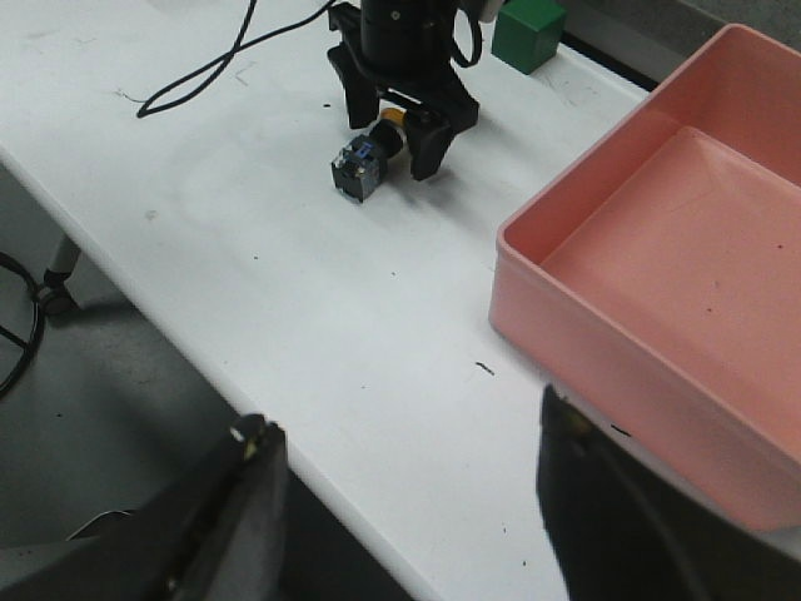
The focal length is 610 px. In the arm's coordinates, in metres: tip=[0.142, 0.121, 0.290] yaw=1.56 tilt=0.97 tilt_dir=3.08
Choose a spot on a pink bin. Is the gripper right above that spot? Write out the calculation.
Pink bin: pixel (648, 269)
Spot straight below the gripper: below the image
Error right in the image ≈ 0.206 m
Error up in the image ≈ 0.243 m
Image right, in the arm's axes = (cos(yaw), sin(yaw)) = (cos(1.56), sin(1.56)) = (0.011, 1.000)
Image up, in the arm's axes = (-sin(yaw), cos(yaw)) = (-1.000, 0.011)
Move = error right × image right + error up × image up = 0.206 × (0.011, 1.000) + 0.243 × (-1.000, 0.011) = (-0.241, 0.209) m
Goal = tip + move = (0.142, 0.121) + (-0.241, 0.209) = (-0.099, 0.330) m
Length of the move = √((-0.241)² + 0.209²) = 0.319 m
Lined up (within 0.02 m)? 0.319 ≥ 0.02, so no
